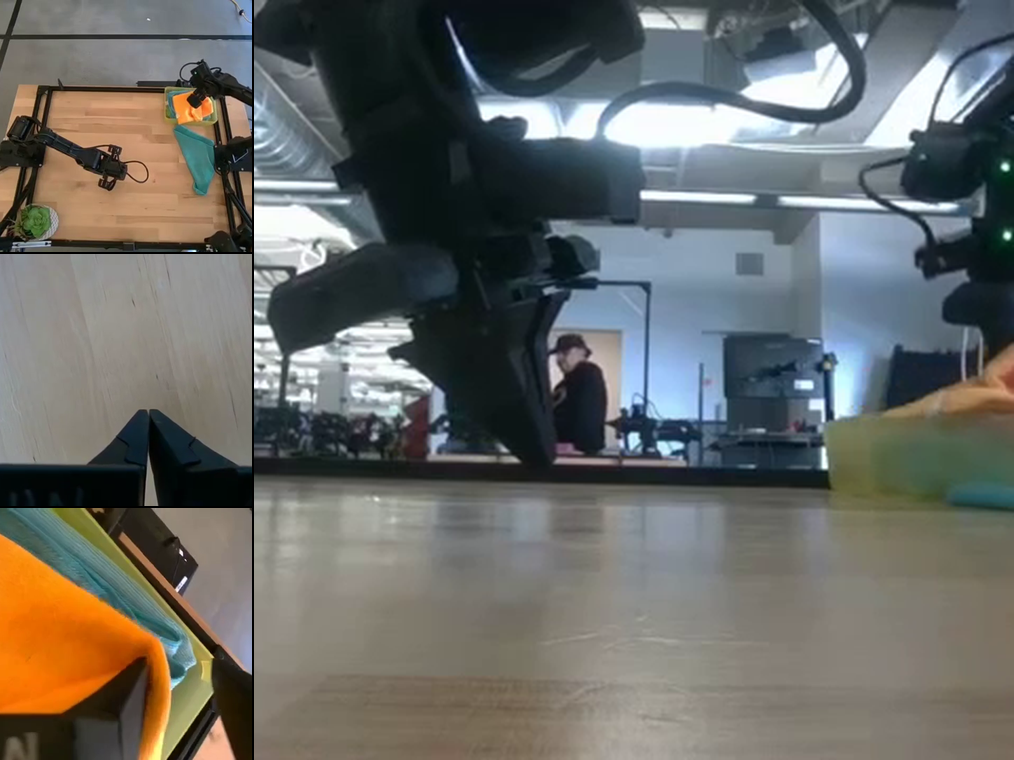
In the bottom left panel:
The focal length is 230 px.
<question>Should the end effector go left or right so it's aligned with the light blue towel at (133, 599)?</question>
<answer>left</answer>
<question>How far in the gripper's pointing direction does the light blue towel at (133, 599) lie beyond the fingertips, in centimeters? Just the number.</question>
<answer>5.8</answer>
